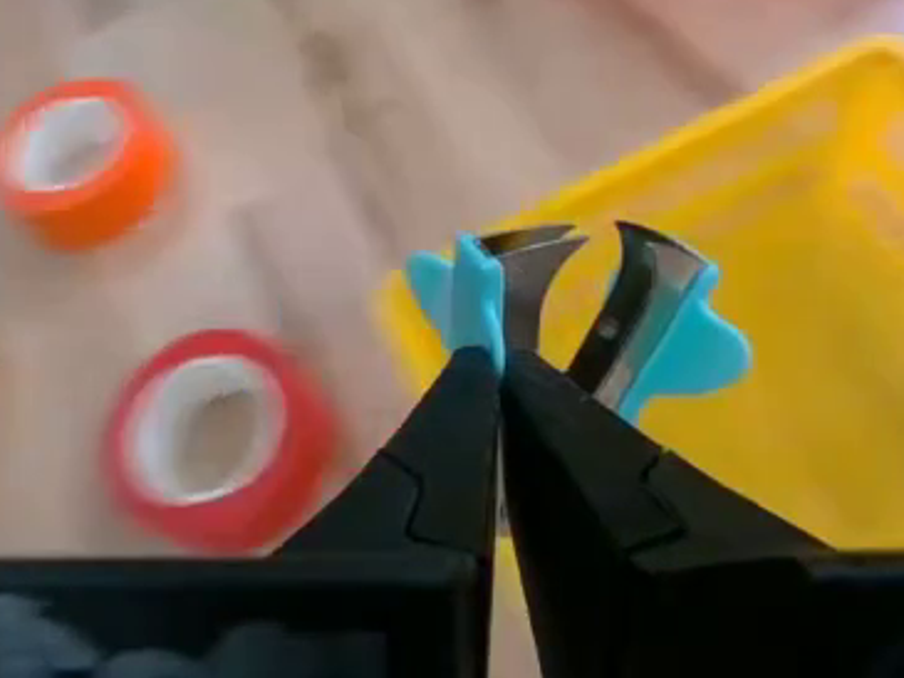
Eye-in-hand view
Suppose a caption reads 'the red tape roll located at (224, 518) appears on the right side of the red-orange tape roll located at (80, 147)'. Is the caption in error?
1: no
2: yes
1: no
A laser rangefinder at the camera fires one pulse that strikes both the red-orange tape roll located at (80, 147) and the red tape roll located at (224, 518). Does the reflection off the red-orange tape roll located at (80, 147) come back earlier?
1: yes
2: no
2: no
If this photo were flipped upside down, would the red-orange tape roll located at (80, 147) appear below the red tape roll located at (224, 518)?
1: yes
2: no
1: yes
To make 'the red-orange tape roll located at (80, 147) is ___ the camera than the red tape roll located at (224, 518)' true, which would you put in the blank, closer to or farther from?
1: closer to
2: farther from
2: farther from
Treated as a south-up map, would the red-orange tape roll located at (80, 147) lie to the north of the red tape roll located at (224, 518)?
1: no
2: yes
1: no
